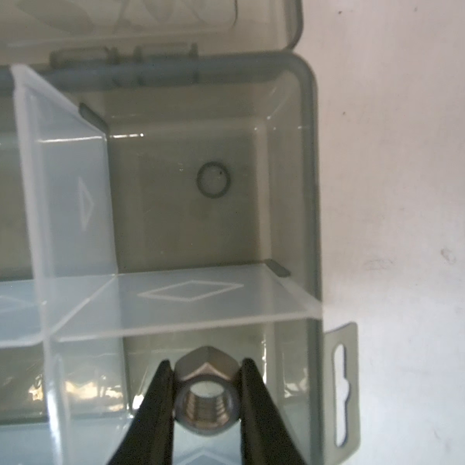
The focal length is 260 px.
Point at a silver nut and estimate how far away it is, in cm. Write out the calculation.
Location: (207, 398)
Edges: (176, 390), (237, 390)
Apparent size = 237 - 176 = 61 px
Actual size ≈ 2.0 cm
Depth = focal length × actual size / apparent size = 260 × 2.0 / 61 = 8.5 cm
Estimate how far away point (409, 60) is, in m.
0.121
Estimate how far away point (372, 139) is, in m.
0.122
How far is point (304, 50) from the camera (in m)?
0.119
